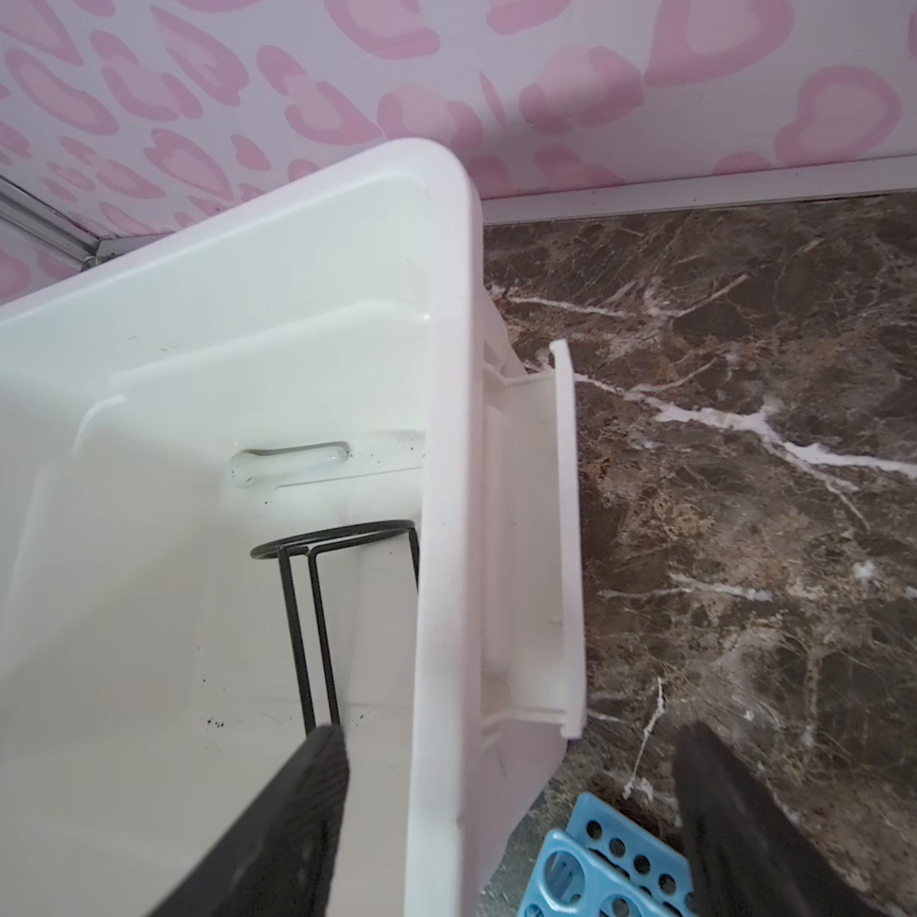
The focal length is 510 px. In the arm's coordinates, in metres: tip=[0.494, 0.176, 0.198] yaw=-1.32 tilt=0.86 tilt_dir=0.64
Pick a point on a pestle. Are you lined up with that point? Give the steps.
Pestle: pixel (290, 464)
Spot straight below the gripper: (649, 678)
Offset right in the image ≈ -0.243 m
Offset up in the image ≈ 0.131 m
Image right, in the arm's axes = (cos(yaw), sin(yaw)) = (cos(-1.32), sin(-1.32)) = (0.248, -0.969)
Image up, in the arm's axes = (-sin(yaw), cos(yaw)) = (0.969, 0.248)
Move = offset right × image right + offset up × image up = -0.243 × (0.248, -0.969) + 0.131 × (0.969, 0.248) = (0.067, 0.268) m
Goal = tip + move = (0.494, 0.176) + (0.067, 0.268) = (0.561, 0.444) m
Distance to move = √(0.067² + 0.268²) = 0.276 m
Lined up (within 0.02 m)? 0.276 ≥ 0.02, so no
